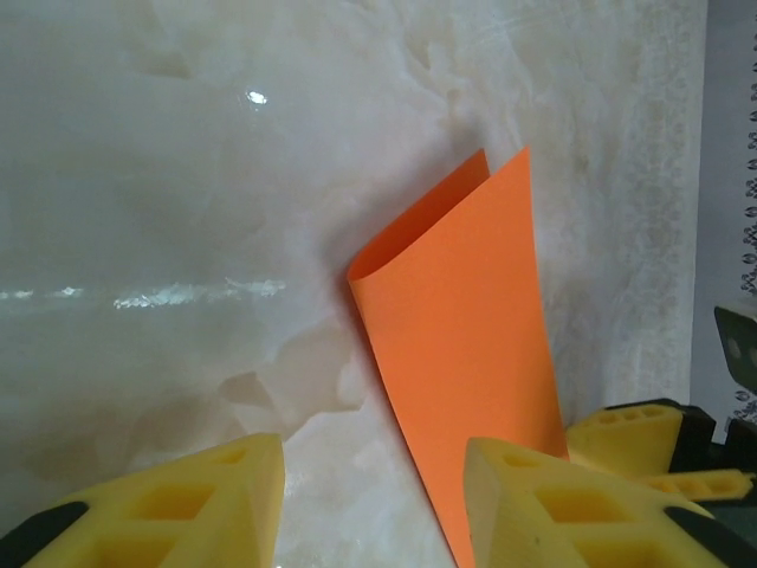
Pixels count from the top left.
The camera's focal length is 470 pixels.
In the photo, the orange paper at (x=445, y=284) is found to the right of the gripper.
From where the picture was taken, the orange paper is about 0.161 metres away.
